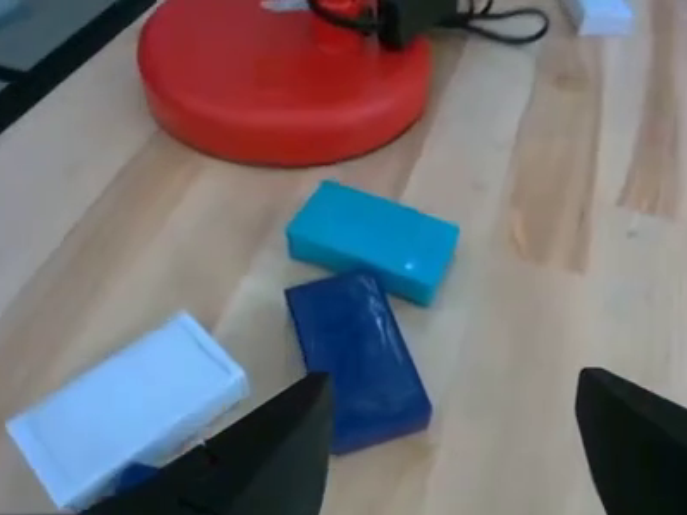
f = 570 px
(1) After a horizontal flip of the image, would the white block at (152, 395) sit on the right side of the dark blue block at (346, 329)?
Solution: Yes
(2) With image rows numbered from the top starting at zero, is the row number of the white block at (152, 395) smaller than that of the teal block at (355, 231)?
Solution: No
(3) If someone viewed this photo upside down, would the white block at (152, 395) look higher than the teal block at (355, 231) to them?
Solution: Yes
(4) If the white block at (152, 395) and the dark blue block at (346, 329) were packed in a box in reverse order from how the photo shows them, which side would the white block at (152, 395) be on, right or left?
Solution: Right
